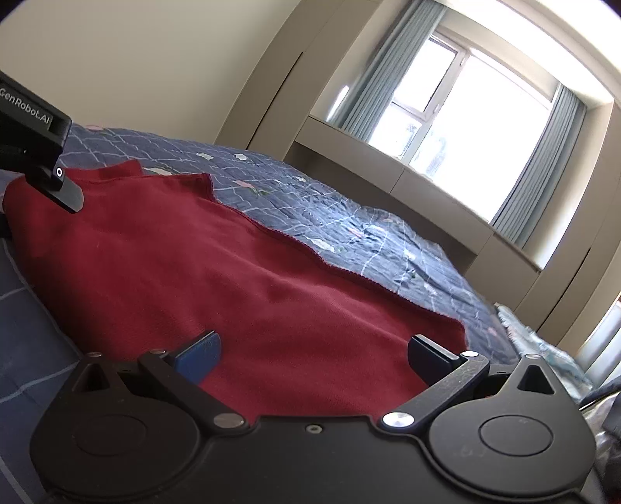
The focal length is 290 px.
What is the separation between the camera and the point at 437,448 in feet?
0.147

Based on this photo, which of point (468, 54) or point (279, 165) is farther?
point (468, 54)

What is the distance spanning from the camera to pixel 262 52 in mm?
1621

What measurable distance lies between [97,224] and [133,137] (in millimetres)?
439

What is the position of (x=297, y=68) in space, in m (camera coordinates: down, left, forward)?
(-1.335, 0.116, 1.613)

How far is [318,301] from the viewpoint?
22.1 centimetres

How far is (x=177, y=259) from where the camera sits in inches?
7.47

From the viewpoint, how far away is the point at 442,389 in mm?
68

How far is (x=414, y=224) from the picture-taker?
178.6 centimetres

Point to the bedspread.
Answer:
(349, 224)

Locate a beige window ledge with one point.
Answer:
[407, 182]

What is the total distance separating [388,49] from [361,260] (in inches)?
88.09

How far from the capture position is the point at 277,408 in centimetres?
13.5

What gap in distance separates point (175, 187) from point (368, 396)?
11.51 inches

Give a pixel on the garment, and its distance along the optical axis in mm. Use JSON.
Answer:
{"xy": [233, 271], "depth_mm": 212}

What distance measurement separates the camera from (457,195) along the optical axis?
6.745 ft

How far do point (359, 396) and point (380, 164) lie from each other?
5.564 ft

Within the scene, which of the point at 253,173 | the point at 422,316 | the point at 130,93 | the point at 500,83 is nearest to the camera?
the point at 422,316

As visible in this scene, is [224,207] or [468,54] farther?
[468,54]

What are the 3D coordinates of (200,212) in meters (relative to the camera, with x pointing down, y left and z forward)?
(-0.060, 0.125, 0.300)
